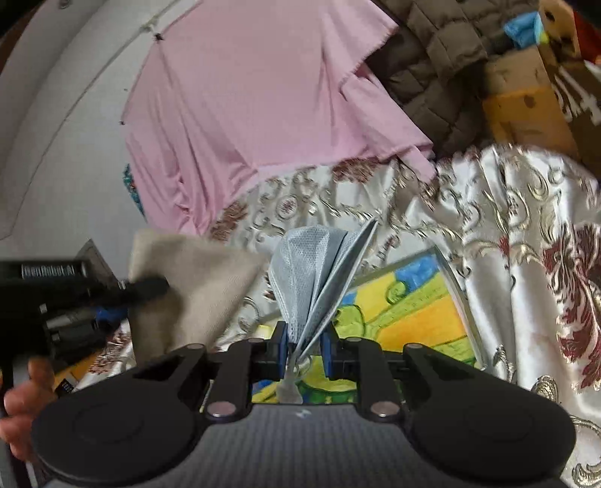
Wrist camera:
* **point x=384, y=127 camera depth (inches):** 22.9
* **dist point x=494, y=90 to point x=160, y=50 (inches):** 50.2
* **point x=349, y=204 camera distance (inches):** 21.8
